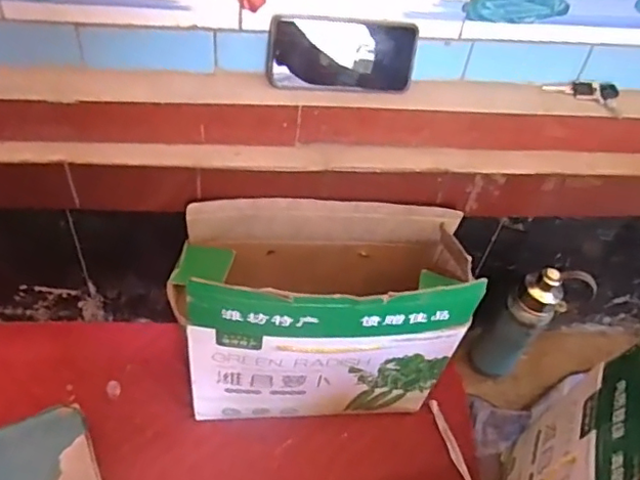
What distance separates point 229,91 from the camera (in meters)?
0.644

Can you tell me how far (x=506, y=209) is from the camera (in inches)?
30.66

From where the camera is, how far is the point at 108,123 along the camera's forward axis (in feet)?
2.087

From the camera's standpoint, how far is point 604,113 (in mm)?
694

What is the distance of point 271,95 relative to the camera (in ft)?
2.130

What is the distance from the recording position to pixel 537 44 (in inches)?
26.46

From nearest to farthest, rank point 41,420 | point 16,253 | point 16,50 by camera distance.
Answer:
point 16,50, point 41,420, point 16,253

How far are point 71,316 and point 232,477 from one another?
0.362 meters

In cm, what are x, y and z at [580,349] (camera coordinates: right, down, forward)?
(45.6, 19.3, 103.4)

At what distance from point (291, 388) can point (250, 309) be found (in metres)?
0.188

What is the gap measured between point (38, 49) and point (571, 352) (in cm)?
94.3

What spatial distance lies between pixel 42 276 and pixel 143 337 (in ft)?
0.606

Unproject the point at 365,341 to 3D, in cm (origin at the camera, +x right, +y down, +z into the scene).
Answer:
(5.5, 12.4, 70.7)

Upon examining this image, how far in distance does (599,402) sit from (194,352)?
18.56 inches

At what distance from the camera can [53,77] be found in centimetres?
63.5

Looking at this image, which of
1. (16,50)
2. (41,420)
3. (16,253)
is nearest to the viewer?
(16,50)

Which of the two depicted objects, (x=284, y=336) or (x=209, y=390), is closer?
(x=284, y=336)

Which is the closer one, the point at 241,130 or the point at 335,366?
the point at 241,130

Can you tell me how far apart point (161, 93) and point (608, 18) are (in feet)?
1.644

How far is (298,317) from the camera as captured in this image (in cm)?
65.0

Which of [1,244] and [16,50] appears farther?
[1,244]

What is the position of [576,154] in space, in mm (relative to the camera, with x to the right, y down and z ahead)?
(320, -108, 743)

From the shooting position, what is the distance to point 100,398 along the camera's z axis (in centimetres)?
87.8
